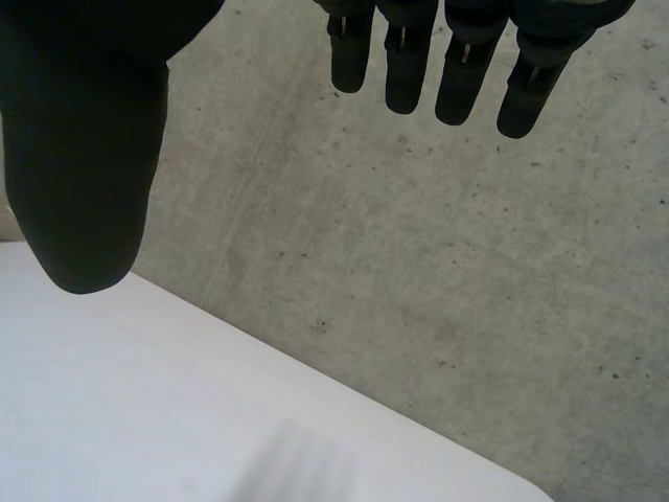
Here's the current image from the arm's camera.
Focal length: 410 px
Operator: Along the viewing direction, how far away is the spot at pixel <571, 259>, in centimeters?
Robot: The camera is 61.2 centimeters from the spot at pixel <571, 259>.
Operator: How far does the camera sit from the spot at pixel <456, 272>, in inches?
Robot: Depth: 25.4 inches.
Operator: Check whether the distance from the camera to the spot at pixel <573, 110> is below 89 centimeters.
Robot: Yes.
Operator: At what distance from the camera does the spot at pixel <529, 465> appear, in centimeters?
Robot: Depth: 64.4 centimeters.
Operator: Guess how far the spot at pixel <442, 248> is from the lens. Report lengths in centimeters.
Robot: It's 64.7 centimeters away.
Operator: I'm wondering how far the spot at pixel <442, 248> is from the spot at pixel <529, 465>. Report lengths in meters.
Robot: Roughly 0.371 meters in a straight line.
